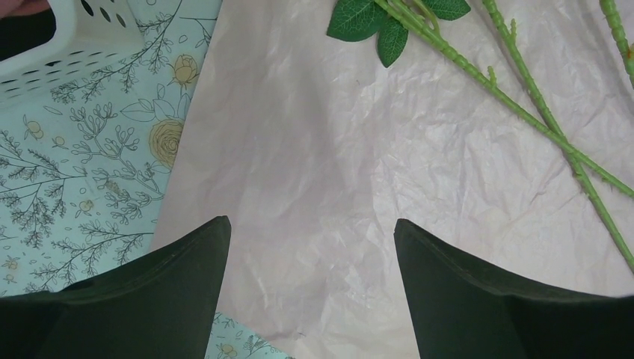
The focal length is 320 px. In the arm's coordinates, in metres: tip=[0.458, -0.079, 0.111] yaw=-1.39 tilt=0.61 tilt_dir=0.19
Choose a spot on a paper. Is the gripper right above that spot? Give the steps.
Paper: pixel (336, 145)
Spot straight below the gripper: (316, 173)
Gap right in the picture ~ 0.014 m
Gap up in the picture ~ 0.021 m
Picture right, in the arm's axes = (cos(yaw), sin(yaw)) = (cos(-1.39), sin(-1.39)) = (0.180, -0.984)
Picture up, in the arm's axes = (-sin(yaw), cos(yaw)) = (0.984, 0.180)
Move = gap right * picture right + gap up * picture up = 0.014 * (0.180, -0.984) + 0.021 * (0.984, 0.180) = (0.023, -0.010) m
Target = tip + move = (0.458, -0.079) + (0.023, -0.010) = (0.481, -0.089) m
Length of the move = sqrt(0.023**2 + (-0.010)**2) = 0.025 m
Lined up (within 0.02 m)? 0.025 >= 0.02, so no
